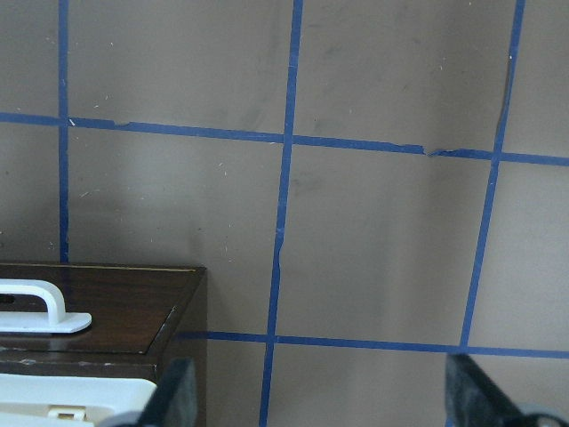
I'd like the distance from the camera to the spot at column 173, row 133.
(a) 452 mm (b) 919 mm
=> (a)
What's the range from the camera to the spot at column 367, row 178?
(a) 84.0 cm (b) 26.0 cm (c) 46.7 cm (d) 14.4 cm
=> (c)
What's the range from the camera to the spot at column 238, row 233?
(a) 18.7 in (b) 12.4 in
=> (a)
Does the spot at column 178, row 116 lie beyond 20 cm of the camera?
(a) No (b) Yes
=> (b)
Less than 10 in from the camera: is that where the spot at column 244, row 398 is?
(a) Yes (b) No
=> (b)
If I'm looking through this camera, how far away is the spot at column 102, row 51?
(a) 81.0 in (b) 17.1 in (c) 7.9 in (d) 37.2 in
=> (b)
